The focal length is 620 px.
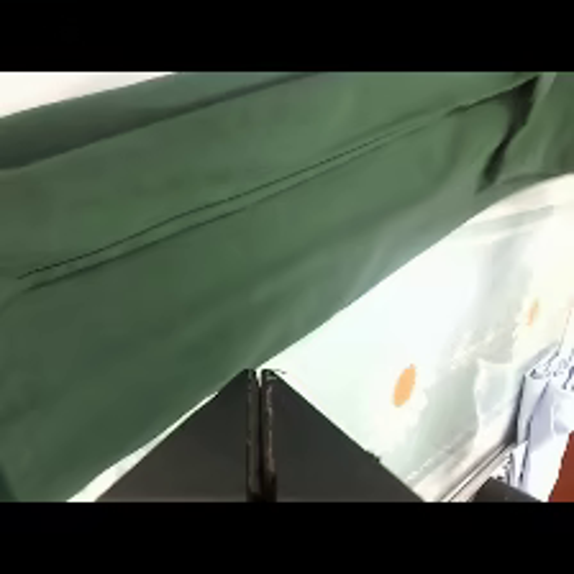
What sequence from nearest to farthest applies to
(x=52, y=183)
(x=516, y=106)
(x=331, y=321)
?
(x=52, y=183) < (x=331, y=321) < (x=516, y=106)

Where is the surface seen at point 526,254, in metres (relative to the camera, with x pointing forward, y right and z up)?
(0.640, 0.269, 0.044)

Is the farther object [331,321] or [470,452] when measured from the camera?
[470,452]

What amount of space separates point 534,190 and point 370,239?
0.953 feet

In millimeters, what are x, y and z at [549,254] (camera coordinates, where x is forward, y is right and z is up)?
(701, 322, 48)

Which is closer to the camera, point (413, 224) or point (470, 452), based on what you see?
point (413, 224)

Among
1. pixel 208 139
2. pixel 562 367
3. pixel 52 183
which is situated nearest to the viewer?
pixel 52 183

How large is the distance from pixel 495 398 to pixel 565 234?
0.691 feet

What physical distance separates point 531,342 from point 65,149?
674mm

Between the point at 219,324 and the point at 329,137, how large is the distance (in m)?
0.118

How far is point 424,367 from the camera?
52.6cm

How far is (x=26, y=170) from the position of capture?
0.695ft

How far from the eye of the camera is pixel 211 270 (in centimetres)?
29.7

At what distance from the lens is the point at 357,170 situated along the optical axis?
363mm

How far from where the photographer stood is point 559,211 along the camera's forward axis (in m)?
0.682

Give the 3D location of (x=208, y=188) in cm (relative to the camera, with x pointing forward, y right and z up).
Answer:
(27.8, -2.6, 4.9)

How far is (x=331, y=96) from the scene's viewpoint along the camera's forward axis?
12.75 inches

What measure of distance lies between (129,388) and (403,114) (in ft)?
0.773

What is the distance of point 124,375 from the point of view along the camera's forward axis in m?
0.276

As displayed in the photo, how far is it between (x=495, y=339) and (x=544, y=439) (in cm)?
24.9

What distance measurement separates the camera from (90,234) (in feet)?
0.785

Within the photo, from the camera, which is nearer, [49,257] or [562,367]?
[49,257]

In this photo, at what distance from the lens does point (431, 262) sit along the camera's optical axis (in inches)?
18.77
